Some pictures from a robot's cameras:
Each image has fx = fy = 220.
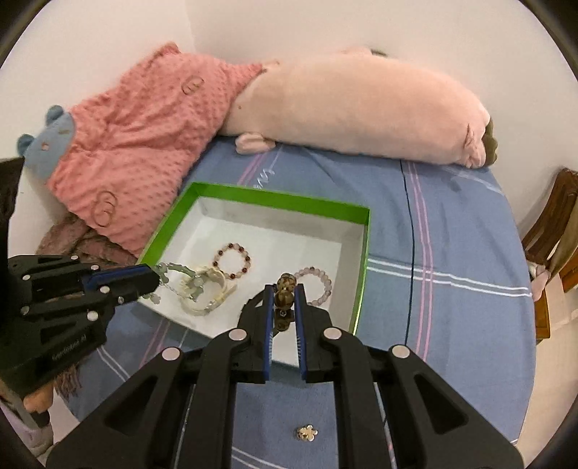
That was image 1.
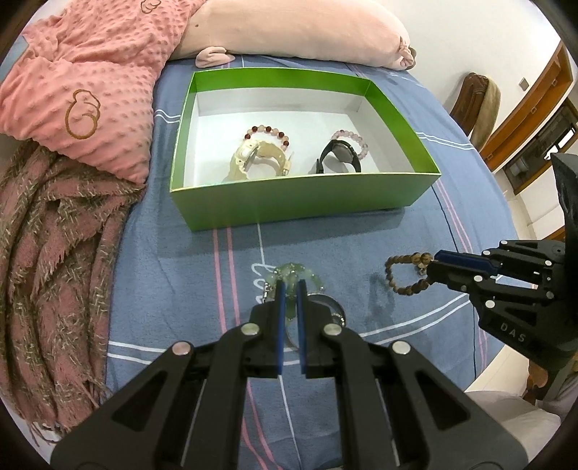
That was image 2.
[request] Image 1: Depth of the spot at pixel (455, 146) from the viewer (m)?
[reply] Roughly 0.332 m.
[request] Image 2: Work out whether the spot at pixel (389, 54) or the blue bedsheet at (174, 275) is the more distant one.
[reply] I think the spot at pixel (389, 54).
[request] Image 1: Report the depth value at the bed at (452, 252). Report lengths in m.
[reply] Looks like 0.298 m.
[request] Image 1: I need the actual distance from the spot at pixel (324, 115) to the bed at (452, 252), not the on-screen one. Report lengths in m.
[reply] They're about 0.344 m apart.
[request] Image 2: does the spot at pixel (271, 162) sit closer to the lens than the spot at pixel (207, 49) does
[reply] Yes
